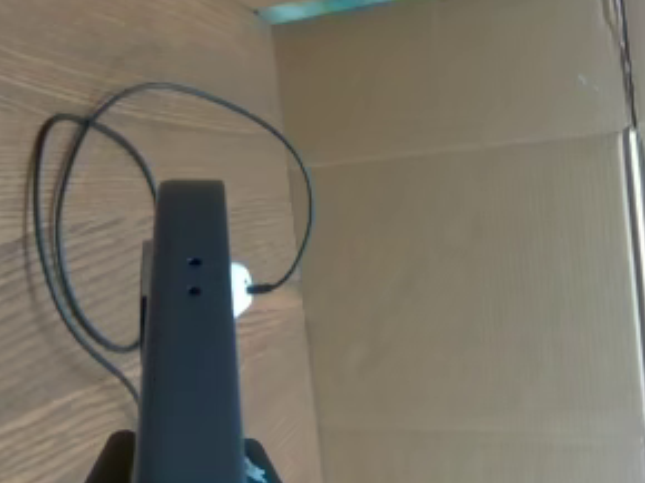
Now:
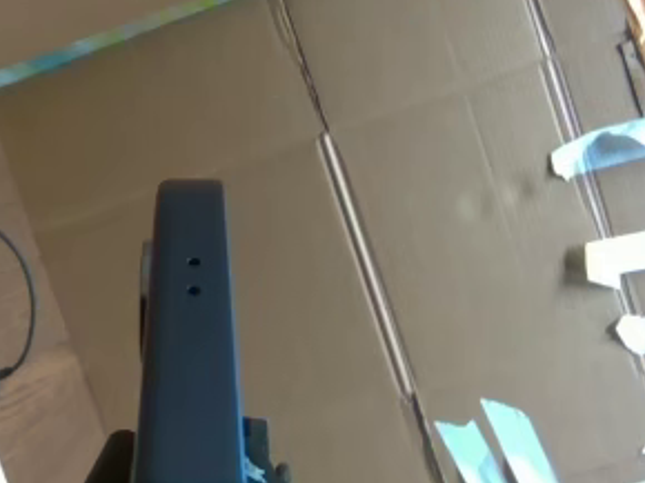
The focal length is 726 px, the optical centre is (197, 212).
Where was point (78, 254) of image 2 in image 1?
[328, 201]
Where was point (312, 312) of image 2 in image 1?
[566, 317]
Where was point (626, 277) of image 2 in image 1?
out of view
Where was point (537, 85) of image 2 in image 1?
out of view
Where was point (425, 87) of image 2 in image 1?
out of view
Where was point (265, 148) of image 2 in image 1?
[557, 131]
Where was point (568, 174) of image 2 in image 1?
out of view
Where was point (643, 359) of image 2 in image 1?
out of view
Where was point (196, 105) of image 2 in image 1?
[490, 73]
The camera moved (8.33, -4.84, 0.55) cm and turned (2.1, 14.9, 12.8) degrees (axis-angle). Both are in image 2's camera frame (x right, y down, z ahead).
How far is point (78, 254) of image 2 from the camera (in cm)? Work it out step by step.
Same point in image 1: (328, 201)
Lens distortion: small
With the camera's turn undone = (328, 201) rotated by (-2.1, -14.9, -12.8) degrees = (137, 220)
Parallax in x = 137 - 78 = 59 px
Pixels from centre = 137 - 197 = -60 px
Depth = (focal length * move right - pixels from centre * move ahead) / parallax = (726 * 8.33 - (-60) * 0.55) / 59 = (6047.58 - (-33)) / 59 = 6080.58 / 59 = 103.1 cm
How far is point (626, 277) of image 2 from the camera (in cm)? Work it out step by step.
Same point in image 1: out of view, so can't triangulate
Estimated depth: about 93.2 cm
